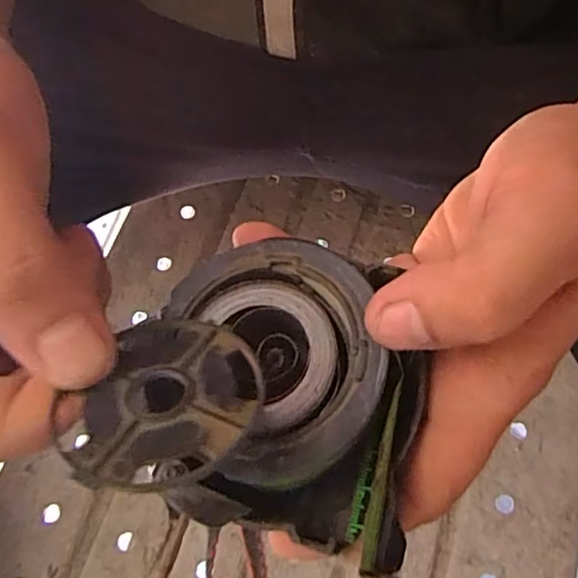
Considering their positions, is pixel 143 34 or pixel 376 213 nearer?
pixel 143 34

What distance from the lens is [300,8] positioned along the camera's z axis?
279mm

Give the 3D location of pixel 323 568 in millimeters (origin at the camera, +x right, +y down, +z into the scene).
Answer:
(24, 187, 404)

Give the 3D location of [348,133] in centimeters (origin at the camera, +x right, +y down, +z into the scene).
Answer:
(3.2, -8.5, 31.8)

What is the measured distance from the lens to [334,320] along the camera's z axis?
0.163m

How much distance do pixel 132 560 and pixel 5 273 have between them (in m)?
0.352

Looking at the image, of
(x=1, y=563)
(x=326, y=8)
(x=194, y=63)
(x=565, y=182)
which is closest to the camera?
(x=565, y=182)

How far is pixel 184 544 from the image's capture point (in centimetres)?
42.2

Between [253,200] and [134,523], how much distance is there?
266mm

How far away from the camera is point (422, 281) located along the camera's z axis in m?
0.140

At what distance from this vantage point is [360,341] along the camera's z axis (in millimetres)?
158

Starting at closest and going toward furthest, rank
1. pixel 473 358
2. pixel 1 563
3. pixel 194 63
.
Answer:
pixel 473 358
pixel 194 63
pixel 1 563

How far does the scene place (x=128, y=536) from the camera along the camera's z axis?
427 millimetres

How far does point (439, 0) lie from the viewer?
0.269 metres

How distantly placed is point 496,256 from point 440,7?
0.189m

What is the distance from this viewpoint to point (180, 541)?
0.424m

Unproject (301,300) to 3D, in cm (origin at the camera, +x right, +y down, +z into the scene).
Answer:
(0.4, 0.3, 16.9)

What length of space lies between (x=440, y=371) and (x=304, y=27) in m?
0.196

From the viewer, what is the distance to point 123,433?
133 mm

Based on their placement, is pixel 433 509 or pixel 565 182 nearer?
pixel 565 182

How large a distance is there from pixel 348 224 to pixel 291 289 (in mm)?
329
